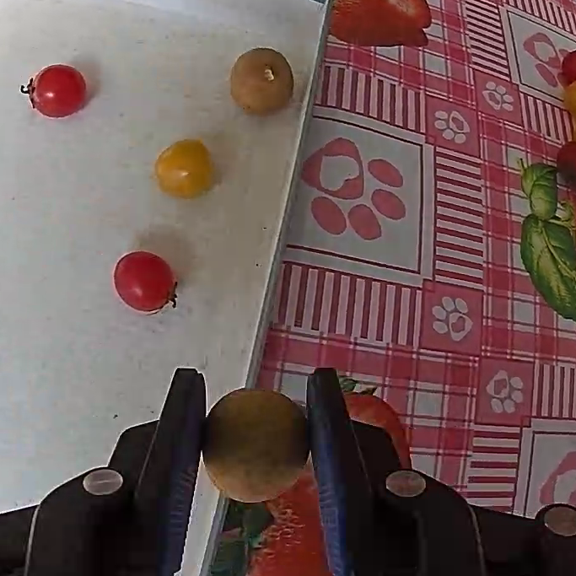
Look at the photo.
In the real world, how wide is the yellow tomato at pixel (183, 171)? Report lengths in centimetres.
2.1
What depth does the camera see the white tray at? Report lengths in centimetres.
18.6
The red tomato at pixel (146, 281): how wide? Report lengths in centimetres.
2.1
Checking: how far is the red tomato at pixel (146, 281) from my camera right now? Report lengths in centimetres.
17.0
